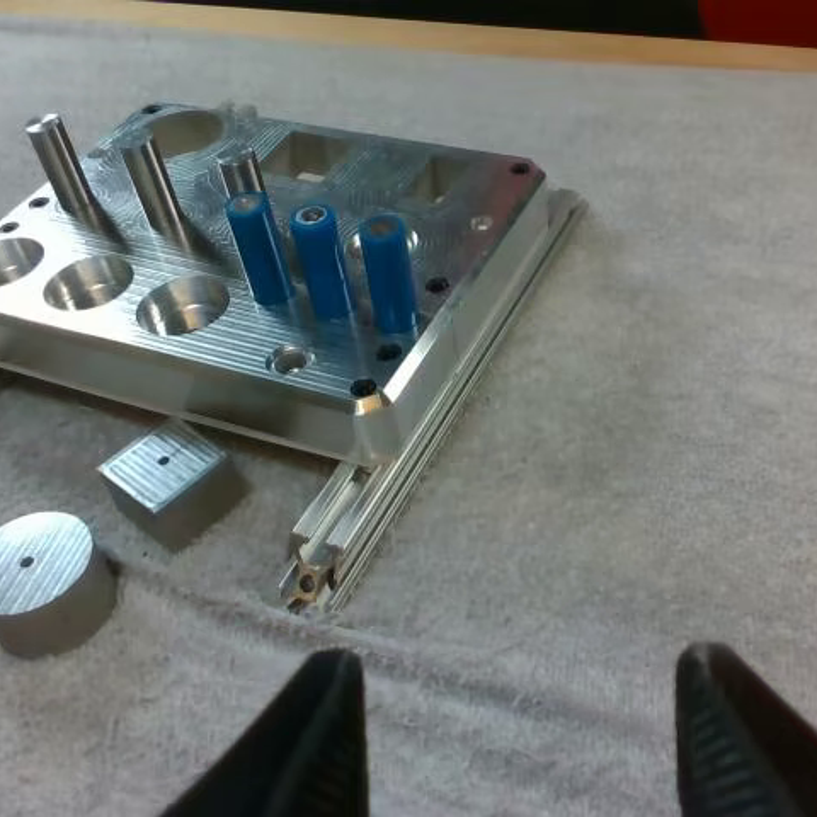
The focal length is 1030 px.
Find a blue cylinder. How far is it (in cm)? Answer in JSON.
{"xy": [251, 217], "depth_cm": 41.4}
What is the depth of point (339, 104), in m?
0.691
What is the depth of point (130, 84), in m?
0.741
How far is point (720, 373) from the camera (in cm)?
47.6
